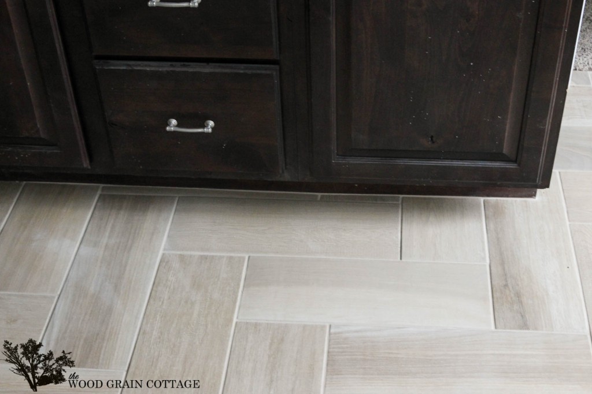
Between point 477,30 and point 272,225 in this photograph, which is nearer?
point 477,30

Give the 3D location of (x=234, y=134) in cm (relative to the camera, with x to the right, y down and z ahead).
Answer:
(-12, -12, 140)

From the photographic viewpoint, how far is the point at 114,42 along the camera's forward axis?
131cm

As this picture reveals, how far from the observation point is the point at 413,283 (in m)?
1.39

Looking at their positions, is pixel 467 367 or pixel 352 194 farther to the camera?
pixel 352 194

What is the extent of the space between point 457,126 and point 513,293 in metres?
0.34

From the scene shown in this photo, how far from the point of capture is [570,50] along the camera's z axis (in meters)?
1.25

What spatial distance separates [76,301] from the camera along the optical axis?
1.37 metres

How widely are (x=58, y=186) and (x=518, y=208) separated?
1036 millimetres

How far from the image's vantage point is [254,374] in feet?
4.03

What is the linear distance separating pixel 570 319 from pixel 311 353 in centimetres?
48

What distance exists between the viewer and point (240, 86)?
133cm

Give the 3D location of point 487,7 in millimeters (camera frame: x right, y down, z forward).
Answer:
(327, -324, 1216)

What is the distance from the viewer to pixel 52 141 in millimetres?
1454

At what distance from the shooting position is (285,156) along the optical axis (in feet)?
4.72

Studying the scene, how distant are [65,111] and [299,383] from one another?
27.5 inches

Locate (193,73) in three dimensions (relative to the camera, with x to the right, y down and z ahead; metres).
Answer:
(-0.19, -0.23, 1.33)

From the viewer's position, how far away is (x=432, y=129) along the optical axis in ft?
4.50

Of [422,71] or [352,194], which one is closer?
[422,71]

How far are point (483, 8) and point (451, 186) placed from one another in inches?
17.2

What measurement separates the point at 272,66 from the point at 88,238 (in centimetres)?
55
